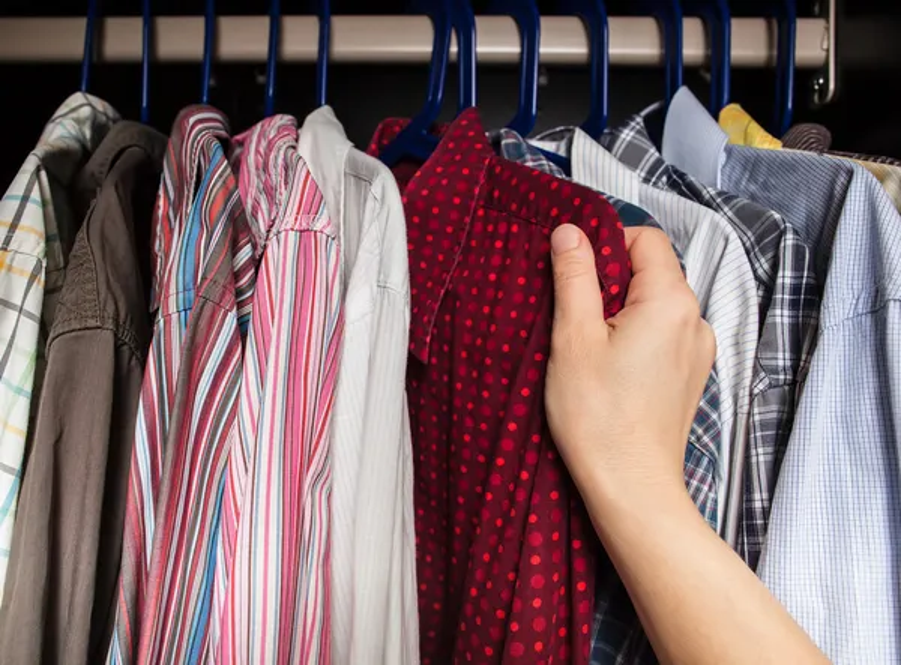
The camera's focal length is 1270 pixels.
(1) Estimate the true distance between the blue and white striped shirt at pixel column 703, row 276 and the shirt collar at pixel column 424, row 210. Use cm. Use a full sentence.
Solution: The estimated distance from the shirt collar at pixel column 424, row 210 to the blue and white striped shirt at pixel column 703, row 276 is 15.2 cm.
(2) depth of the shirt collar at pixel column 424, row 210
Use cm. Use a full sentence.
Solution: The shirt collar at pixel column 424, row 210 lies at roughly 68.2 cm from the camera.
